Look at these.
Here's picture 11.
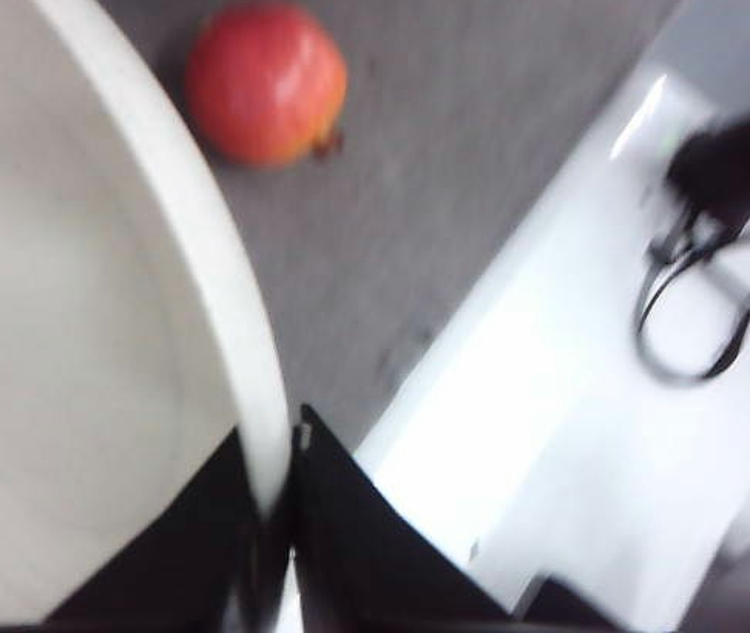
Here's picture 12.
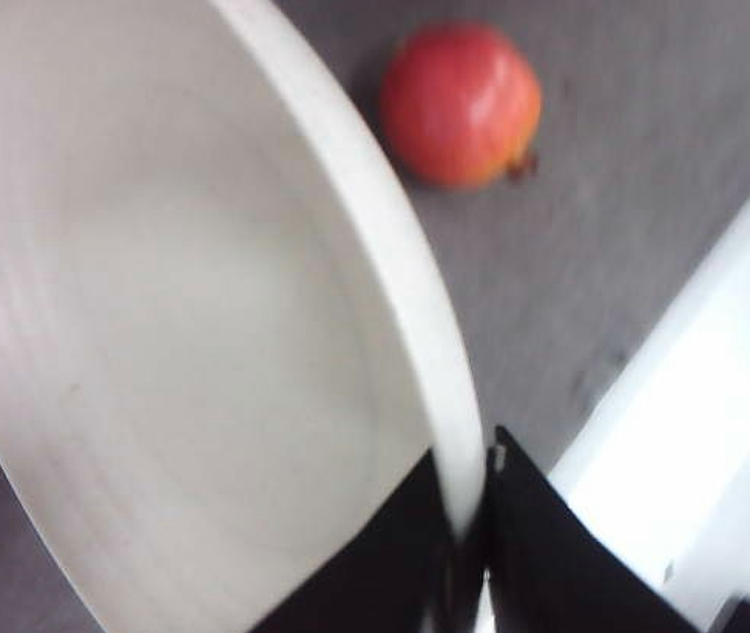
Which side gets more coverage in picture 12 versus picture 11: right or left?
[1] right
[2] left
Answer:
[2]
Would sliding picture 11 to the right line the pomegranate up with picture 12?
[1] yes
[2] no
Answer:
[1]
